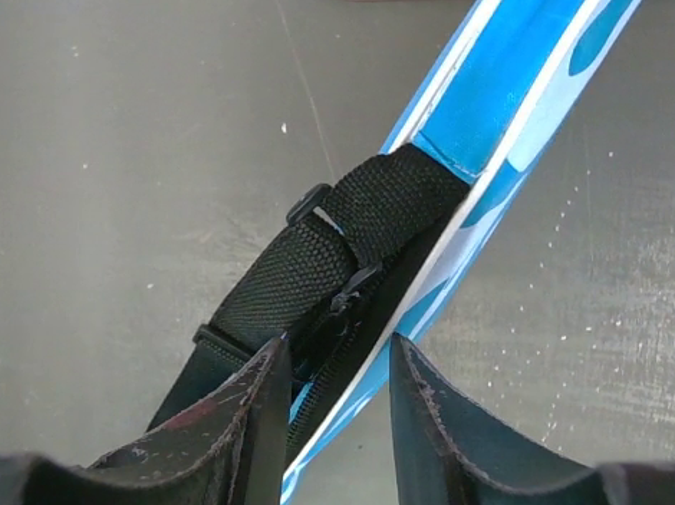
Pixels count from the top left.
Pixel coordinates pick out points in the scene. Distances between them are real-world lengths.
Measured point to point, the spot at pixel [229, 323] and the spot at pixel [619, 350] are 28.1 cm apart.
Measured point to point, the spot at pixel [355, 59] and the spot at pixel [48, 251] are 29.0 cm apart.
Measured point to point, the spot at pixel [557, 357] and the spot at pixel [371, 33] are 23.9 cm apart.
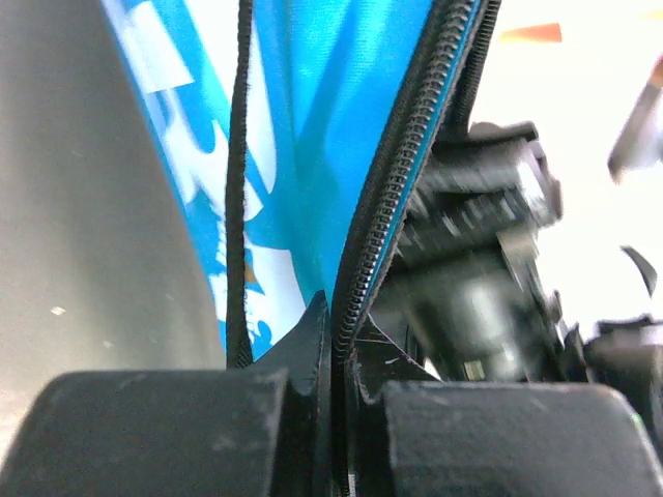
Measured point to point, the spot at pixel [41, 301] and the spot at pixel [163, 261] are 6.6 cm apart.
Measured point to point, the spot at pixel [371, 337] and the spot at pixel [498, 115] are 74.4 cm apart.
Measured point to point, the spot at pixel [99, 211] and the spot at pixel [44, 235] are 2.8 cm apart.
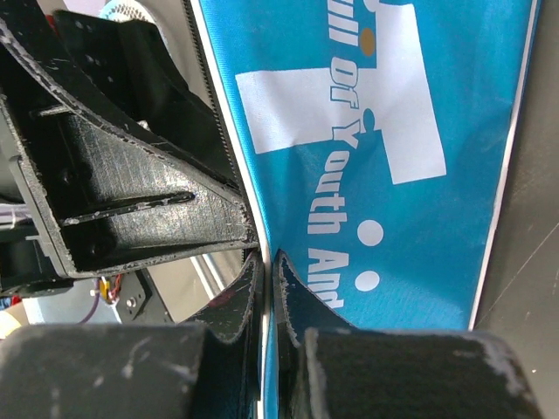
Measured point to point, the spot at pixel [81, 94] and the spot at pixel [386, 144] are 12.4 cm apart.
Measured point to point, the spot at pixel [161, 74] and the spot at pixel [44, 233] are 9.5 cm apart.
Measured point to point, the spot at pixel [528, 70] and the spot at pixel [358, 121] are 10.5 cm apart.
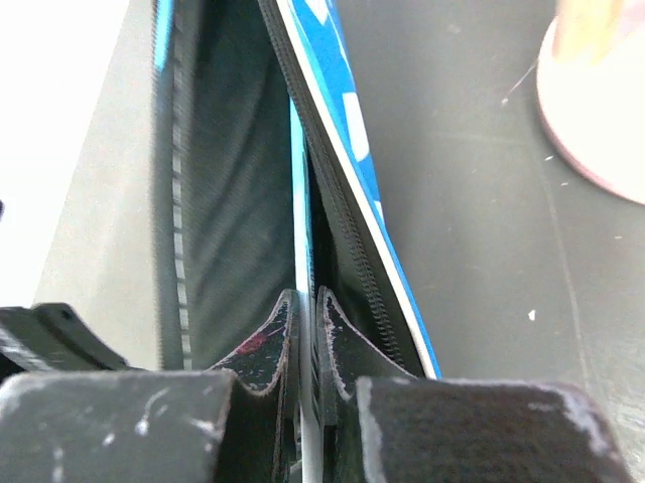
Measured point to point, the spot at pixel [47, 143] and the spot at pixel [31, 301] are 20.2 cm apart.
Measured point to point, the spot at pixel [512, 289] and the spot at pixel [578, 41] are 15.3 cm apart.
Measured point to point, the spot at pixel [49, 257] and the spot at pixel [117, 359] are 39.9 cm apart.
